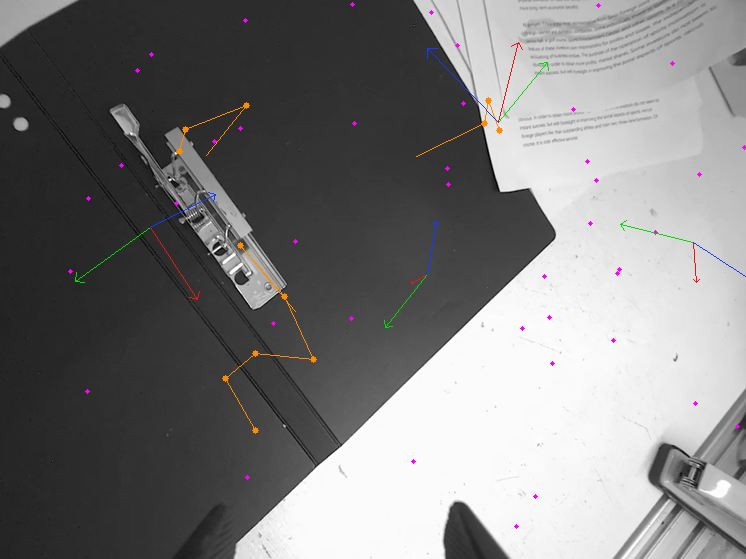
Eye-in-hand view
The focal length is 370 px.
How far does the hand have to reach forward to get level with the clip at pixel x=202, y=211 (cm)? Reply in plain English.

18.5 centimeters.

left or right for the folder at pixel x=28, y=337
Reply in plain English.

Going by the photo, left.

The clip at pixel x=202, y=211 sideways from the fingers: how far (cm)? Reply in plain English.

Maybe 8.2 centimeters left.

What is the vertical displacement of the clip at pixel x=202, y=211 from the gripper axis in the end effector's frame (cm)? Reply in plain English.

Approximately 3.8 centimeters up.

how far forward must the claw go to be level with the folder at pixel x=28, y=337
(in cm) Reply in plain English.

About 13.3 centimeters, forward only.

